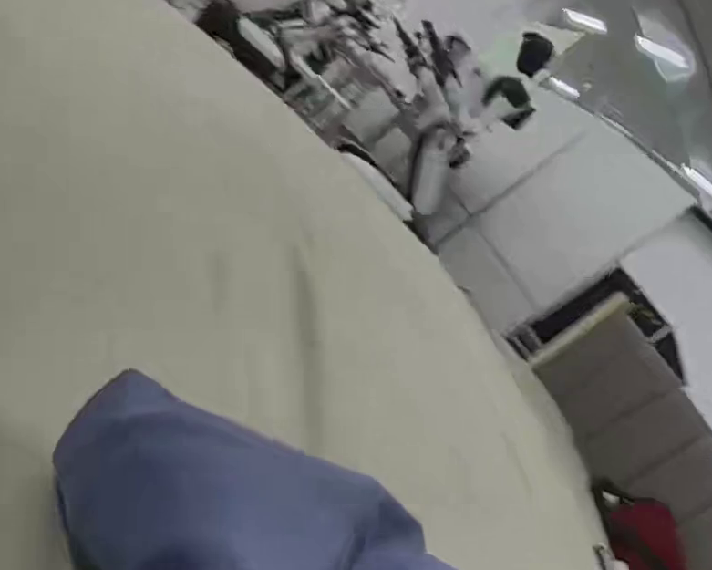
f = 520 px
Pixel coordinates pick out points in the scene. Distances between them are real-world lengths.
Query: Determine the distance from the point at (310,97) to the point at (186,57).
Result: 292.1cm
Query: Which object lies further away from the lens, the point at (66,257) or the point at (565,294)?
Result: the point at (565,294)
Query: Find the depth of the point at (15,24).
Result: 28.0cm
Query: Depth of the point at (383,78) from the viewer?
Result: 392.0cm
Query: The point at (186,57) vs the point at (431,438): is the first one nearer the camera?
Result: no
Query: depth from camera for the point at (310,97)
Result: 335.0cm
